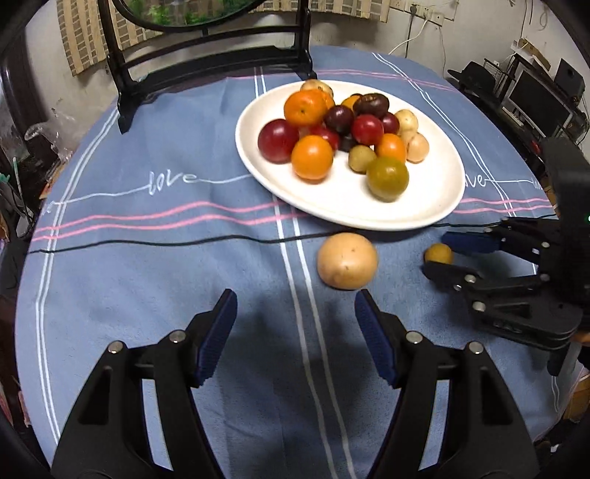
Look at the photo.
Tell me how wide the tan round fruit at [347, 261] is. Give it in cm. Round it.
roughly 4 cm
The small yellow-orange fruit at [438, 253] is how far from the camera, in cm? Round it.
roughly 16 cm
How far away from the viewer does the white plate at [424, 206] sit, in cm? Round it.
roughly 19 cm
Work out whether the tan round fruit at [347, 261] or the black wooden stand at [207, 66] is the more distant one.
the black wooden stand
